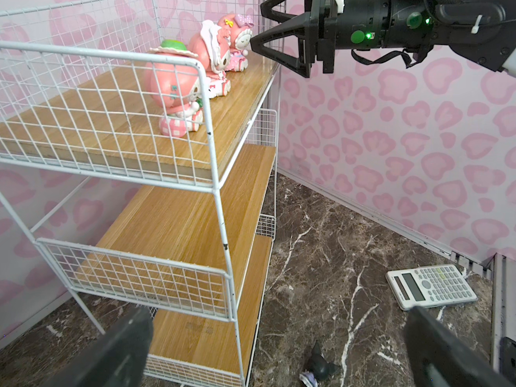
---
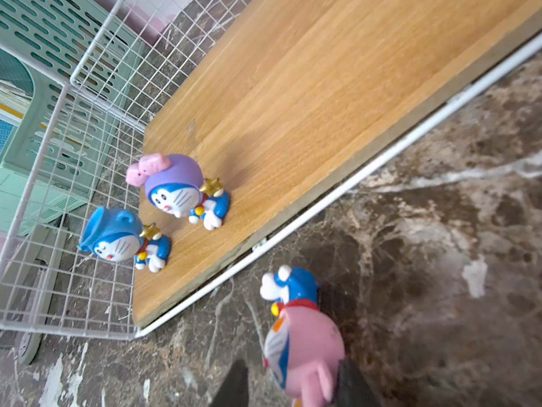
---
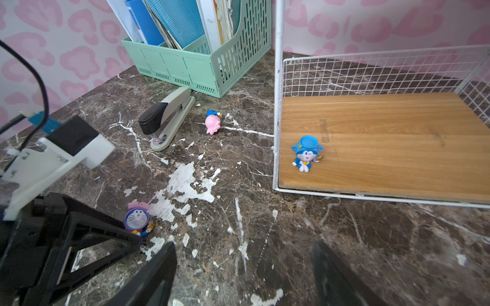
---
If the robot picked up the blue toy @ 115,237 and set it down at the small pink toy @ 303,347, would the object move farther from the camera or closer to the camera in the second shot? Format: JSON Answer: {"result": "closer"}
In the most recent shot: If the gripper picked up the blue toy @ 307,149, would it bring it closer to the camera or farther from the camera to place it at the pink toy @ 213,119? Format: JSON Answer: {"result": "farther"}
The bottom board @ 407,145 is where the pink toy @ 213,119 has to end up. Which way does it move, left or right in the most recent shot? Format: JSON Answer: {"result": "right"}
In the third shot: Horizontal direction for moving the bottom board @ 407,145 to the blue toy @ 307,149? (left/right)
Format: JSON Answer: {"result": "left"}
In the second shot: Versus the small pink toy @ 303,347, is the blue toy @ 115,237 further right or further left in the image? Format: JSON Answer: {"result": "left"}
